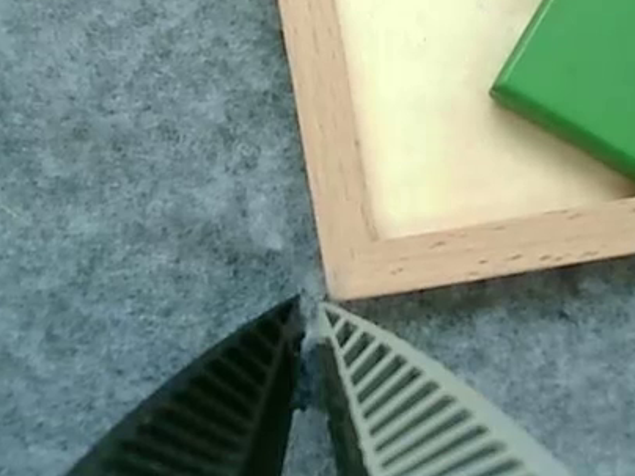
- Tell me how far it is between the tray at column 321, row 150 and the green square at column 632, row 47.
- 5.5 cm.
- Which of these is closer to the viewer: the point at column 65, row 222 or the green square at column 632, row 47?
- The green square at column 632, row 47.
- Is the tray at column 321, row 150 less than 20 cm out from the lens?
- Yes.
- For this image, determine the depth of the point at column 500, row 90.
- 11.8 cm.
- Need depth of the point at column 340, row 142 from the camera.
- 12.6 cm.
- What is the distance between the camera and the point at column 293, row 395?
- 12.0 cm.
